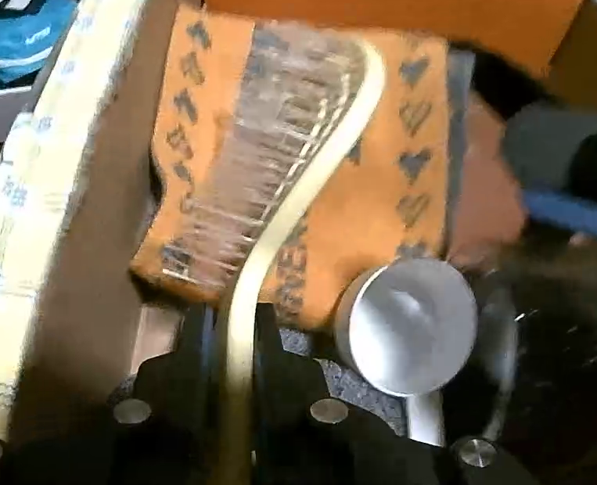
How much distance separates the camera from point (x=228, y=107)? A rough figure will do. Say it as you would aloud. twenty centimetres
does point (x=429, y=98) exceed 8.7 centimetres in distance from the camera
Reply YES or NO. YES
Q: distance between point (x=152, y=411) and point (x=228, y=107)? A rough figure will do. Say it as you would aloud. fifteen centimetres
I need to know which is nearer the camera, point (x=152, y=411) or point (x=234, y=328). point (x=152, y=411)
Determine whether point (x=126, y=177) is positioned farther from the camera than point (x=163, y=101). Reply YES or NO. NO
